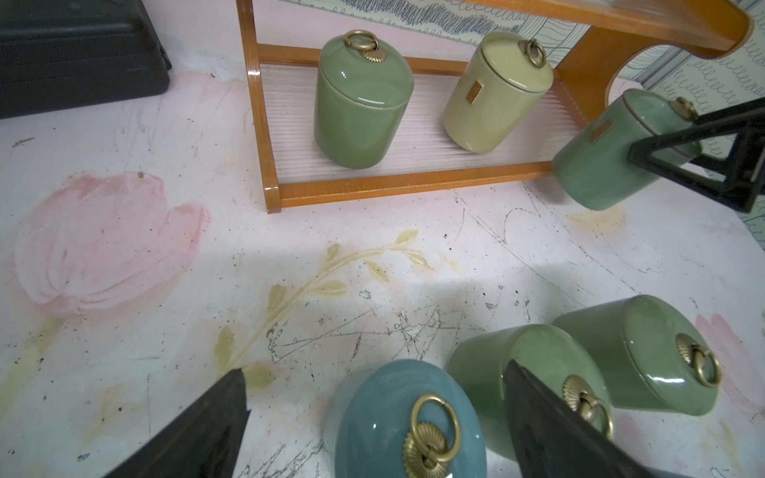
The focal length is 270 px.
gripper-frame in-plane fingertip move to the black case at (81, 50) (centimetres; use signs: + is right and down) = (-21.9, -11.1)
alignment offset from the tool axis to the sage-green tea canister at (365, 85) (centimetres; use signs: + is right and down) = (-0.8, -8.9)
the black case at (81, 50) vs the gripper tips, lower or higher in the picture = higher
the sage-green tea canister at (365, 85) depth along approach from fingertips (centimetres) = 15.2
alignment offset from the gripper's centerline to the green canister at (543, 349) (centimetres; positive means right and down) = (+9.9, +4.2)
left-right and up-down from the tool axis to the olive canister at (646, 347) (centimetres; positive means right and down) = (+18.4, +6.0)
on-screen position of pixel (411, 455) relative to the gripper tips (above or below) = below
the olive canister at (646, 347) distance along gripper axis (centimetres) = 6.7
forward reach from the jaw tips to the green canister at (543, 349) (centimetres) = 5.1
